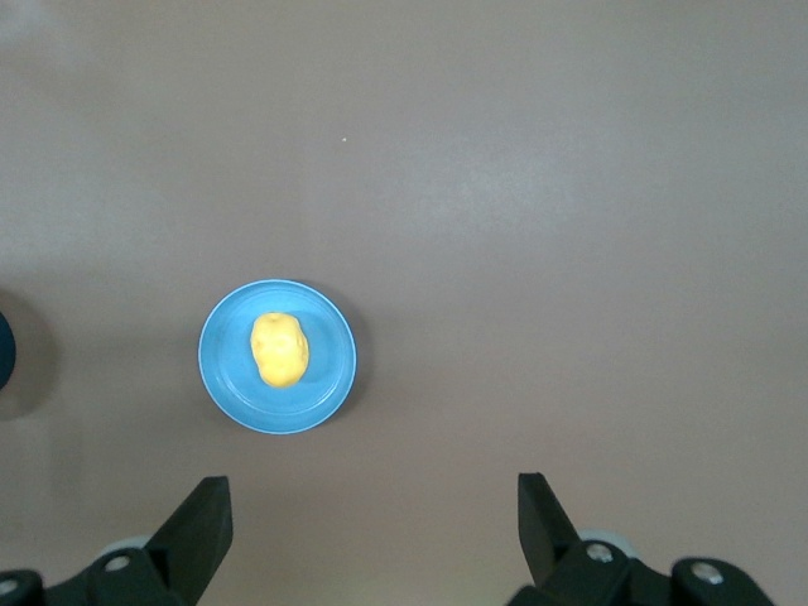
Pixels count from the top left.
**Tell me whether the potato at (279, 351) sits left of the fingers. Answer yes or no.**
yes

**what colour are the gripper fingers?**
black

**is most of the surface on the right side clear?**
yes, it's mostly empty

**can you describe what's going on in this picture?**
a round plate with a lumpy yellow item on it sits on a plain greyish-brown surface, seen from above. two black gripper fingers poke in at the bottom, and part of a dark blue rounded object shows at the left edge. the rest of the surface is mostly empty.

